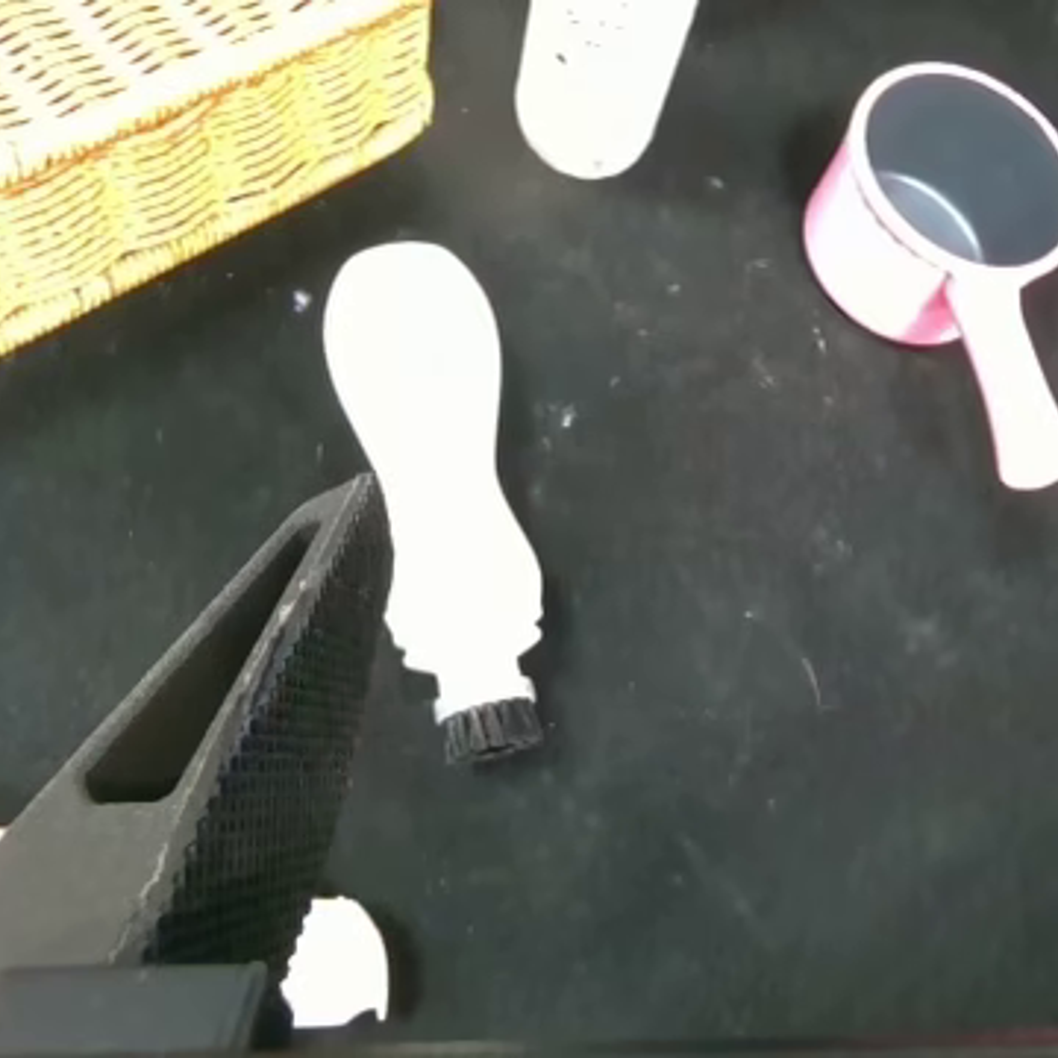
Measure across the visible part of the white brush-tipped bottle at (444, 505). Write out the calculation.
True span ≈ 14.8 cm
Edges: (392, 244), (494, 757)
Span in the image = √((494 − 392)² + (757 − 244)²) = 523 px
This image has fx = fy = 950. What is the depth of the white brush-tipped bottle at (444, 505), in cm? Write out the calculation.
Distance = focal length × true span / span in the image = 950 × 14.8 / 523 = 26.9 cm
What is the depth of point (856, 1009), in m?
0.264
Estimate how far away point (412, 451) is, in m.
0.264
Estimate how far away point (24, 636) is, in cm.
24.7
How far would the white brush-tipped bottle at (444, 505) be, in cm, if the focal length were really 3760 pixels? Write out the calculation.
Distance = focal length × true span / span in the image = 3760 × 14.8 / 523 = 106.4 cm
